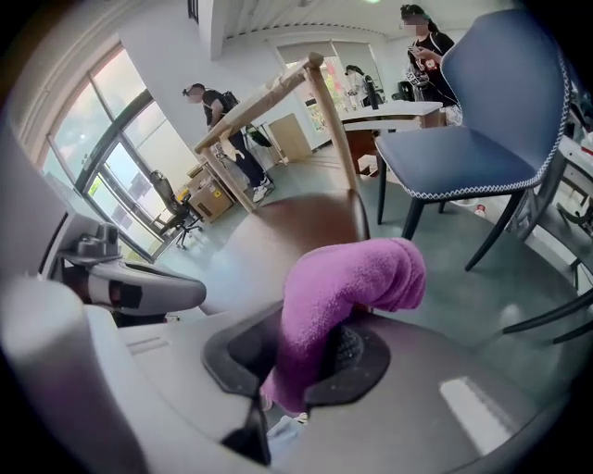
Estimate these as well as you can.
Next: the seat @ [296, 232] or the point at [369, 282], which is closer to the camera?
The point at [369, 282].
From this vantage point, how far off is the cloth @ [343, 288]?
6.2 centimetres.
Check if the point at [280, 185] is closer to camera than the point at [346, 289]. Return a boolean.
False
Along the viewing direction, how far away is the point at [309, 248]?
23.4 centimetres.
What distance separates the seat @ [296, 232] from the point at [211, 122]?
170.2 centimetres.
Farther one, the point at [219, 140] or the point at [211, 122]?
The point at [211, 122].
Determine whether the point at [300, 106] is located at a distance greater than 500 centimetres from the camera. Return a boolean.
False
